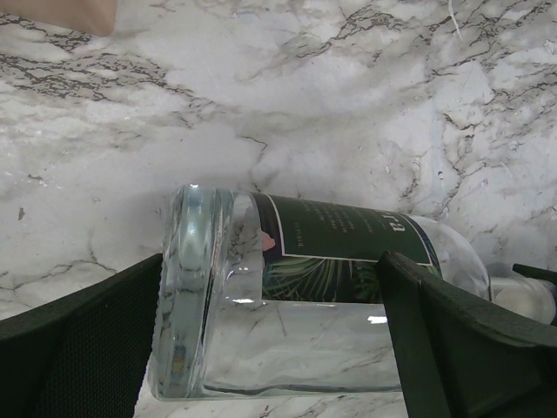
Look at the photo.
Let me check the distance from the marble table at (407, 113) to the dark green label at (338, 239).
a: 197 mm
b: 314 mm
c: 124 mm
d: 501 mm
c: 124 mm

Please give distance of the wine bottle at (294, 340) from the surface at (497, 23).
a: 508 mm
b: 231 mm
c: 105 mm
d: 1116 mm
b: 231 mm

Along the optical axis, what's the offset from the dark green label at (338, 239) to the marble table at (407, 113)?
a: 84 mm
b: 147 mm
a: 84 mm

